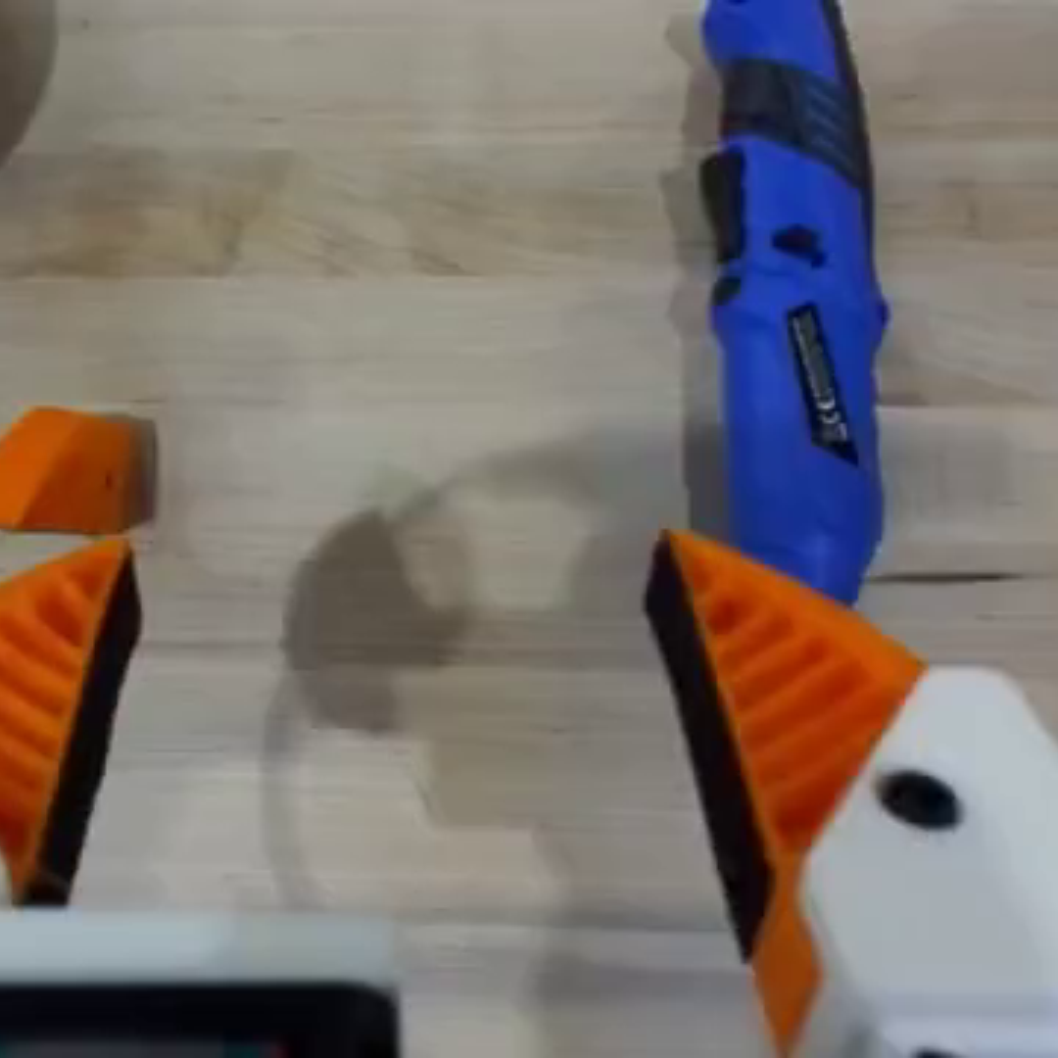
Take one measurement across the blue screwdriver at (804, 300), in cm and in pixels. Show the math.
Actual span: about 5.1 cm
Endpoints: (713, 308), (880, 294)
Span in the image = sqrt((880 - 713)^2 + (308 - 294)^2) = 168 px
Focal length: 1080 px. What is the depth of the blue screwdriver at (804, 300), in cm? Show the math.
Depth = focal length * actual span / span in the image = 1080 * 5.1 / 168 = 32.8 cm
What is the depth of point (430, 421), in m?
0.380
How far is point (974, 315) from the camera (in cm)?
36.8
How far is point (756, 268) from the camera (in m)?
0.337
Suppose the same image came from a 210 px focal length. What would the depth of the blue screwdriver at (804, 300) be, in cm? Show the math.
Depth = focal length * actual span / span in the image = 210 * 5.1 / 168 = 6.4 cm
